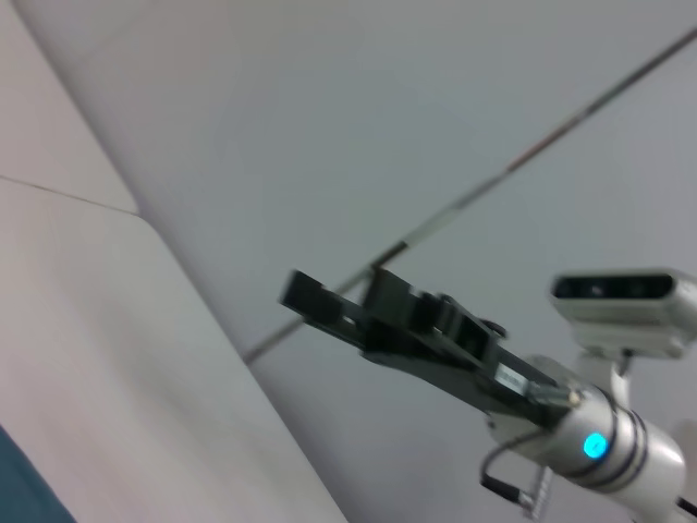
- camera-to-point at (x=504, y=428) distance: 40 centimeters
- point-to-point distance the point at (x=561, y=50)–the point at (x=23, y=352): 51 centimeters
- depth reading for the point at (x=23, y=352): 37 centimeters
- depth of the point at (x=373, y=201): 64 centimeters
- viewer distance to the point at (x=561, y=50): 61 centimeters
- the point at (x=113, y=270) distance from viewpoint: 54 centimeters
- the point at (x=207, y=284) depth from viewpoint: 67 centimeters
